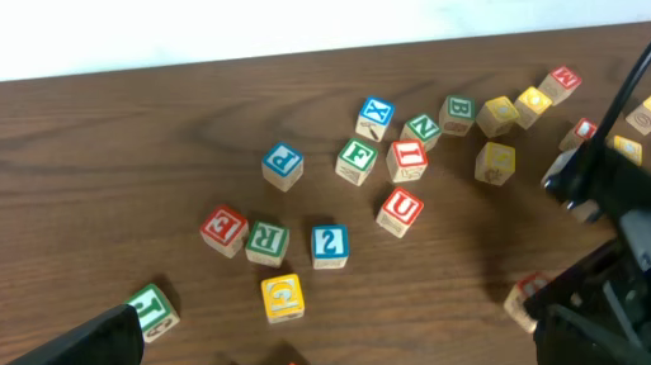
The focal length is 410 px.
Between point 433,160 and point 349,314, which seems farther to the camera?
point 433,160

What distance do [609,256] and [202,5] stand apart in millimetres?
413

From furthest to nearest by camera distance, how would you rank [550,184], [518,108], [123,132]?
[518,108] → [123,132] → [550,184]

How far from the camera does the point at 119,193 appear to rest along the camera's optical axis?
394 mm

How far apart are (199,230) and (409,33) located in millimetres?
345

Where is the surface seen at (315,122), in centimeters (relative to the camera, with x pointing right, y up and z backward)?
(-1.1, 6.6, -45.1)

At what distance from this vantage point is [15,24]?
398mm

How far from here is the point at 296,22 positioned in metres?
0.46

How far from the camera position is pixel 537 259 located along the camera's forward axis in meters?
0.40

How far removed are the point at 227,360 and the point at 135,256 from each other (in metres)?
0.12

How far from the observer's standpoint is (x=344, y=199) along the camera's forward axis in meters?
0.41

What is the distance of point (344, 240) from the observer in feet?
1.16

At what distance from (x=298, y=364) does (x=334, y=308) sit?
0.176 feet

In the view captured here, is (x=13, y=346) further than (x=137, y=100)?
No

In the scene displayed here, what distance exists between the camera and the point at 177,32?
0.44 meters

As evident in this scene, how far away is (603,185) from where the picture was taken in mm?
229

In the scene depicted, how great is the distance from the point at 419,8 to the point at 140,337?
480 millimetres

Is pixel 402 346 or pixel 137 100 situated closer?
pixel 402 346

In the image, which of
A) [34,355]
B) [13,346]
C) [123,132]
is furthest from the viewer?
[123,132]

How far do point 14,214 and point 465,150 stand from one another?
445mm

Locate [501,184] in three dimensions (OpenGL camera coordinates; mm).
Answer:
(186, -2, -430)

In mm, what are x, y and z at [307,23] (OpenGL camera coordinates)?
(-20, 180, -468)

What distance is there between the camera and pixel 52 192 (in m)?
0.39
